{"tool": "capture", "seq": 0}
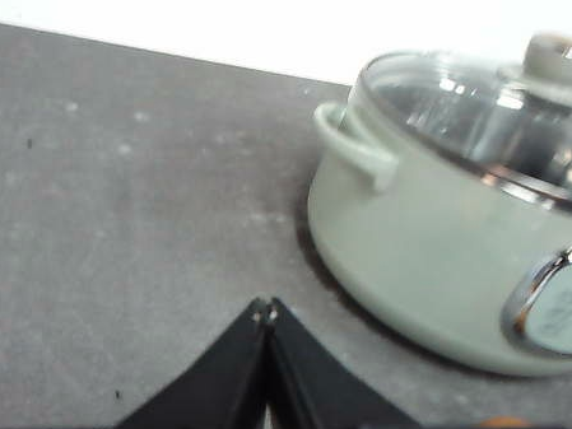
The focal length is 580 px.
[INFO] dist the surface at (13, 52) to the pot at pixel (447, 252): 514 mm
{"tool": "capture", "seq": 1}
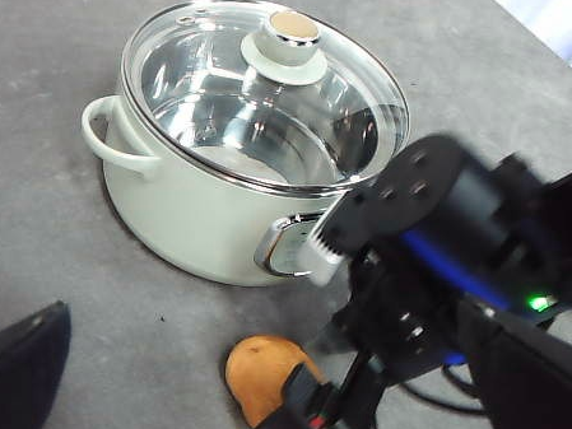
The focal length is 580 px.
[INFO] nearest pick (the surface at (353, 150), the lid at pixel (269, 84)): The lid at pixel (269, 84)
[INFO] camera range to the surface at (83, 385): 411 mm
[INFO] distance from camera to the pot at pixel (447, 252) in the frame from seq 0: 338 mm
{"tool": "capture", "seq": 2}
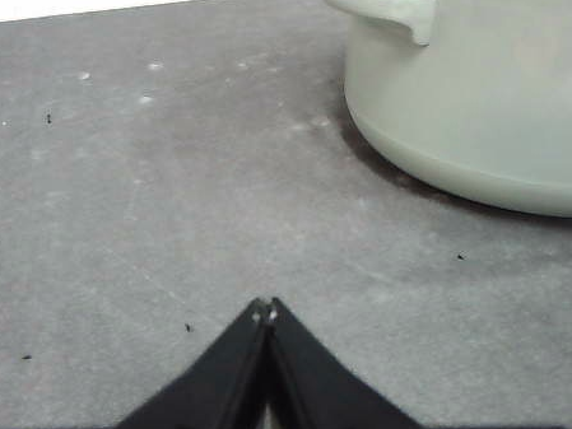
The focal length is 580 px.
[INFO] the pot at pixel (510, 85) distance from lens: 283 mm
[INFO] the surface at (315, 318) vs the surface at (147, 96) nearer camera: The surface at (315, 318)
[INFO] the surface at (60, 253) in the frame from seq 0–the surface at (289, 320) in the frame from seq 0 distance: 297 mm
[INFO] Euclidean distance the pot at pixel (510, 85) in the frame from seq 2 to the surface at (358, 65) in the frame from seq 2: 104 mm
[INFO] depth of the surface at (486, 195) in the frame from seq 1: 270 mm
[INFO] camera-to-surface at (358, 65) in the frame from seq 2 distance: 360 mm
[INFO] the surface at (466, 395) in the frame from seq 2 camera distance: 243 mm
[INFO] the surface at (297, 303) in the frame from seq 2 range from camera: 285 mm
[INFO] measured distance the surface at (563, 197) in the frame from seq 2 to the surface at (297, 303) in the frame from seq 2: 152 mm
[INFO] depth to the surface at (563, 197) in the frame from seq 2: 311 mm
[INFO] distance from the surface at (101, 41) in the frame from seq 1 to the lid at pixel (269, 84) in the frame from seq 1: 331 mm
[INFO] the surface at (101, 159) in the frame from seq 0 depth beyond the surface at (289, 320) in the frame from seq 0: 368 mm
